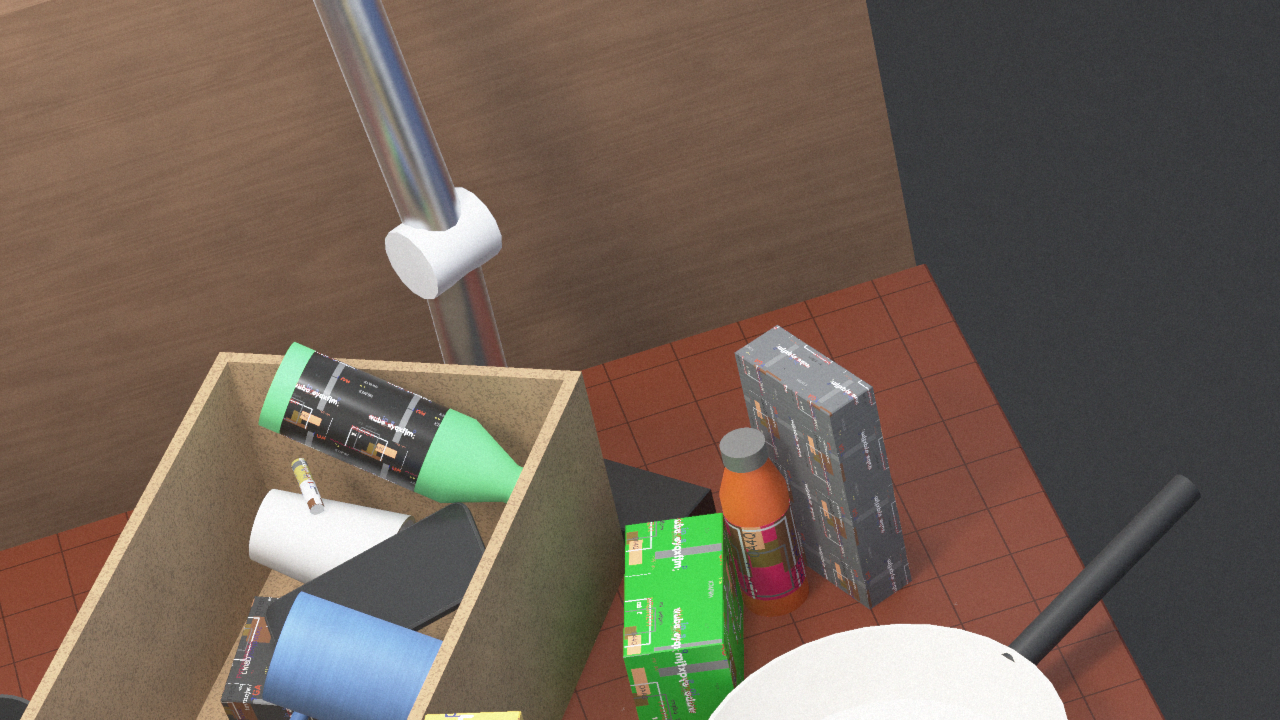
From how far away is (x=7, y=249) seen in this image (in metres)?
3.44

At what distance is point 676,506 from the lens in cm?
332.6

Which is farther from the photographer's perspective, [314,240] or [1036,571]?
[314,240]

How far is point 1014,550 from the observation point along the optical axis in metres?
3.28

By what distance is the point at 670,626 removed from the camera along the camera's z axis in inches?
124.41

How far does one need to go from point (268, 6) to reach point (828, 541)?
0.54 m

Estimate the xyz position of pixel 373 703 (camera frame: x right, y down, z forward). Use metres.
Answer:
(-0.167, 0.215, 3.085)

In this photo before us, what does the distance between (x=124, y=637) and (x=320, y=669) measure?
0.540 ft

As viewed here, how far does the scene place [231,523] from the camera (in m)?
3.33

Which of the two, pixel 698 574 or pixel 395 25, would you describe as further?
pixel 395 25

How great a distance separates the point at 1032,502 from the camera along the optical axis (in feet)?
10.87

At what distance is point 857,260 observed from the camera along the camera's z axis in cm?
363.6

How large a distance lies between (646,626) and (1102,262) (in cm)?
173.4

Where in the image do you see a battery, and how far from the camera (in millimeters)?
[308, 486], 3266 millimeters

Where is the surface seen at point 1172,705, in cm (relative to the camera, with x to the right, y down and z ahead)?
(46.6, 30.3, 432.3)

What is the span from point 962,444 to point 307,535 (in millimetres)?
458

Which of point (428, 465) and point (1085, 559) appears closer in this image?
point (428, 465)

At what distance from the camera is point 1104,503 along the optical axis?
4.54 metres
